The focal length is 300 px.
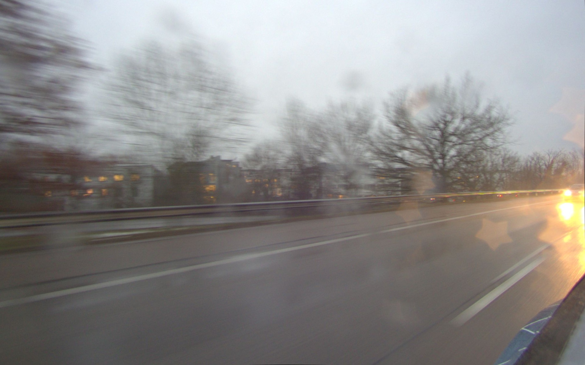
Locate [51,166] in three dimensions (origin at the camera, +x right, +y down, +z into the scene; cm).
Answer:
(-816, -42, 1044)

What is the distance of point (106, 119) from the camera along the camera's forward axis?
12.9m

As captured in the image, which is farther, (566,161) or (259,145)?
(566,161)

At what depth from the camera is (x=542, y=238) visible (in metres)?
7.82

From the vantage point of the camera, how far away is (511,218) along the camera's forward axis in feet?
40.2

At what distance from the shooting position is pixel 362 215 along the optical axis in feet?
43.5

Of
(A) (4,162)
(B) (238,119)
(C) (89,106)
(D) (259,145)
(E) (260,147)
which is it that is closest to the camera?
(A) (4,162)

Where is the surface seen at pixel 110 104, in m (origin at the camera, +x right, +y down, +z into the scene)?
(-7.44, -3.02, 12.65)

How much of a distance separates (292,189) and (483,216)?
11495 millimetres

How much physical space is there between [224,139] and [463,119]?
68.1 feet

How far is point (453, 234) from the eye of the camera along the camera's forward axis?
8556 mm

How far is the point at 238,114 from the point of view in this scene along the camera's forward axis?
52.6 ft

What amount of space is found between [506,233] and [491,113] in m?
24.3

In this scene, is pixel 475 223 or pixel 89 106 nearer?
pixel 475 223

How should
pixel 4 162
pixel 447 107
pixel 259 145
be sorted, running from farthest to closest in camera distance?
1. pixel 259 145
2. pixel 447 107
3. pixel 4 162

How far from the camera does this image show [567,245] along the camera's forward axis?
7.10m

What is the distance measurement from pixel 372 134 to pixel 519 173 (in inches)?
1401

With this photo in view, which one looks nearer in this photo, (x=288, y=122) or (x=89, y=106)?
(x=89, y=106)

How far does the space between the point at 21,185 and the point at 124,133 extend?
4.19m

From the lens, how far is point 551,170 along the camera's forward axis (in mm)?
65669

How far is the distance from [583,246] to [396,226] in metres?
4.47

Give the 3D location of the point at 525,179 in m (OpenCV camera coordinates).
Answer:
(37.71, 0.00, 48.11)

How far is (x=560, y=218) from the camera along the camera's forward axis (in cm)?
1224
